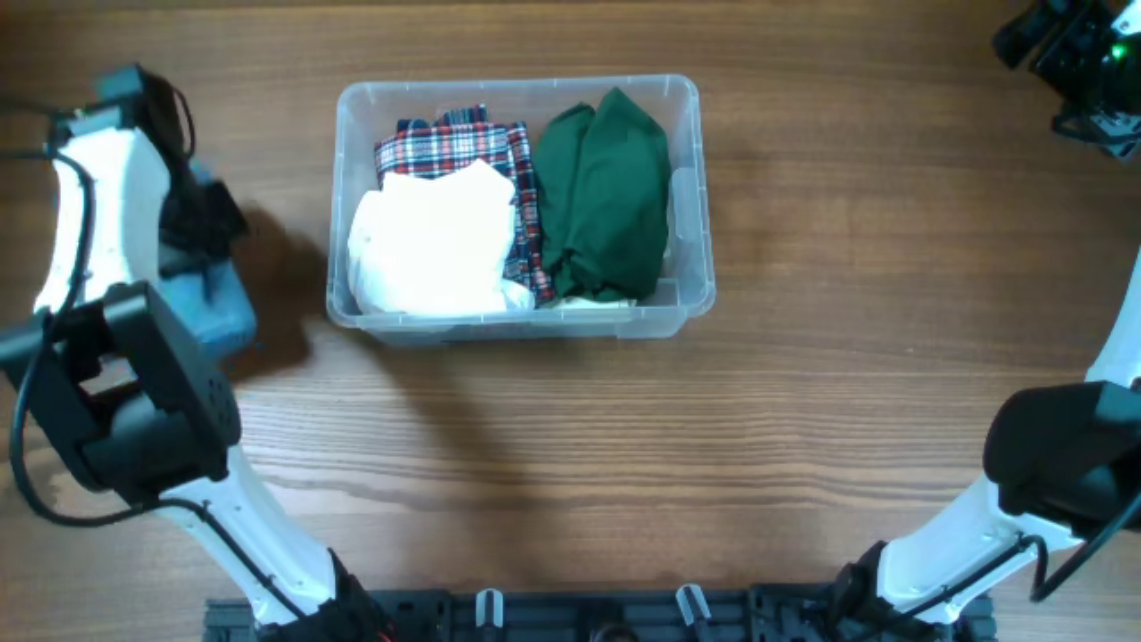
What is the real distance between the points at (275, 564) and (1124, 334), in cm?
58.5
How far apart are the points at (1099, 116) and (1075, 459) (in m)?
0.321
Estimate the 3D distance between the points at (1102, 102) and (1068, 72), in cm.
3.7
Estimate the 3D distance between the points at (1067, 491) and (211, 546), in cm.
56.2
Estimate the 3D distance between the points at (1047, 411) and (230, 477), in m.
0.513
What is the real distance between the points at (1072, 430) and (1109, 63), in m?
0.303
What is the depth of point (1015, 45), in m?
0.640
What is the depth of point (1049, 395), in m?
0.479
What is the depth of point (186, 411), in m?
0.500
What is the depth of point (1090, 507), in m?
0.487
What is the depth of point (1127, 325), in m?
0.463
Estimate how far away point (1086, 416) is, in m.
0.431
